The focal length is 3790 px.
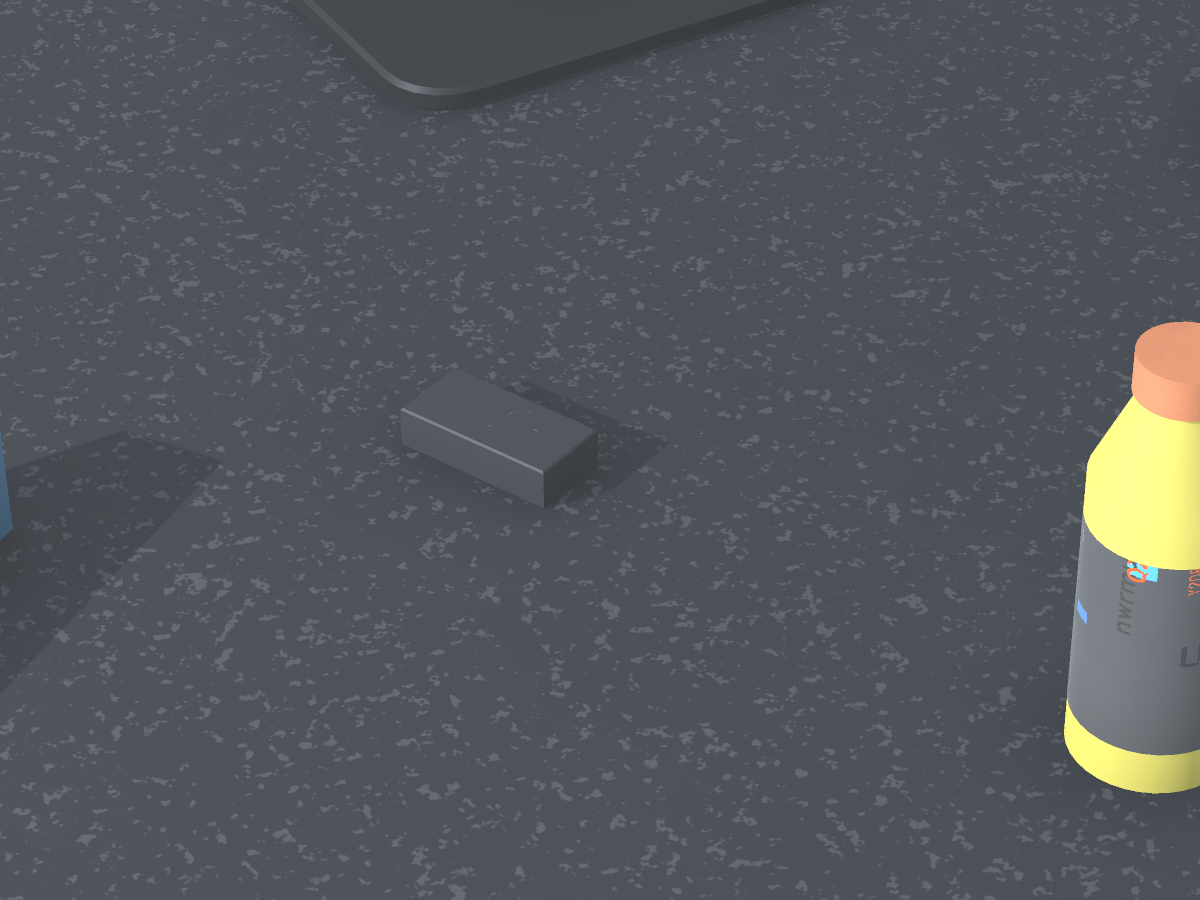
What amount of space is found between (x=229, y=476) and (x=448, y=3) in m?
0.30

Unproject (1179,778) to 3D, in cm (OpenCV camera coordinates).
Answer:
(17.1, 9.7, 111.7)

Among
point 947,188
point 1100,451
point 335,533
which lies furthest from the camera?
point 947,188

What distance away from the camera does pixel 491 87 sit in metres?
1.43

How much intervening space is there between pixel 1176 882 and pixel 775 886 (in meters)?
0.12

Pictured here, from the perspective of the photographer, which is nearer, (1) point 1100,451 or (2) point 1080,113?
(1) point 1100,451

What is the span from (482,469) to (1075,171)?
11.18 inches

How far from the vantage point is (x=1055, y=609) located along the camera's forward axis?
1.19 meters

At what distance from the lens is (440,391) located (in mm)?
1259

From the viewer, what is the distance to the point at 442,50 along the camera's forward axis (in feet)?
4.75

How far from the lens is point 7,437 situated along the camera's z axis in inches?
49.85

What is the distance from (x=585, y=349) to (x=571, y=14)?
0.694 ft

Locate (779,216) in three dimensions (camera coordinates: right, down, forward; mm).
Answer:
(65, -85, 1371)

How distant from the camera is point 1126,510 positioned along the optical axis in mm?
1066

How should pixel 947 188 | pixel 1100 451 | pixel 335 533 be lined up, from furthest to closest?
pixel 947 188 > pixel 335 533 > pixel 1100 451

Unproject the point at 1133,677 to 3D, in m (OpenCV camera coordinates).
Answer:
(0.154, 0.066, 1.096)

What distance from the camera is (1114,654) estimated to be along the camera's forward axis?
1.09 metres

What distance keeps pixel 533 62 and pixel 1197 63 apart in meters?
0.26

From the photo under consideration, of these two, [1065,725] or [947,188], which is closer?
[1065,725]

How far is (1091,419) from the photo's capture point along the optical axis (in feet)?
4.17

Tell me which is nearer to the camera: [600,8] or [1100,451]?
[1100,451]

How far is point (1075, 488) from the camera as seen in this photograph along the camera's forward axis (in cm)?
123.9

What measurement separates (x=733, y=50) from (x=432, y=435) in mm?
284
